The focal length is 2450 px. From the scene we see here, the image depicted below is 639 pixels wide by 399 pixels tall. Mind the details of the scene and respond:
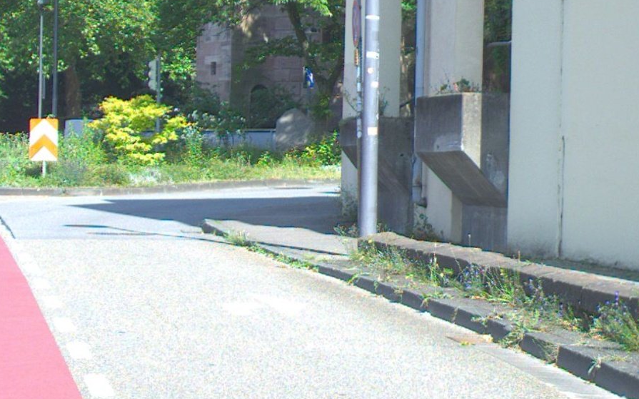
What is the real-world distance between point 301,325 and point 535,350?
2.50m

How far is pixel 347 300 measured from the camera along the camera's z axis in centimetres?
2029

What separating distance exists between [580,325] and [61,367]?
3.71 meters

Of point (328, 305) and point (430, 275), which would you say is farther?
point (430, 275)

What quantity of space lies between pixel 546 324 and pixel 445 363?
4.27ft

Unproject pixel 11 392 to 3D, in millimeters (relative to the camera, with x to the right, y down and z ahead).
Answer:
(-1700, 1060, 13506)

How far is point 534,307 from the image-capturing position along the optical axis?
18.2 m

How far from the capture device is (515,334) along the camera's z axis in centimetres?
1693

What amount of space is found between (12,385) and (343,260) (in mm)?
11067

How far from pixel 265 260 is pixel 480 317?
814cm

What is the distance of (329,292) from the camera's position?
2103 cm

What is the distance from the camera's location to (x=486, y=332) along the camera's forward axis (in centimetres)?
1766

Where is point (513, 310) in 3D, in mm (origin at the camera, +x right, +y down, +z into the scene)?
(1456, 824, 18370)

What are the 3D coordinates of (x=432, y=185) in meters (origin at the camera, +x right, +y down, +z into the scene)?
(1.35, -0.17, 29.36)

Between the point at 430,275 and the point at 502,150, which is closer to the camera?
the point at 430,275

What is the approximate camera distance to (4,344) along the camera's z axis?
16.3 meters

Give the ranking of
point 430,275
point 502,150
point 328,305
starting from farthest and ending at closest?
point 502,150 → point 430,275 → point 328,305

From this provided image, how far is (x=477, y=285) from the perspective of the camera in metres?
19.8

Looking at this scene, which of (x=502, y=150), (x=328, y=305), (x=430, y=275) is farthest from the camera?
(x=502, y=150)

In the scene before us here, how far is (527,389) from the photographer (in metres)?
13.8

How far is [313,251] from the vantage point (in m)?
26.4

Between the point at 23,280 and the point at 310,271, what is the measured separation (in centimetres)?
337
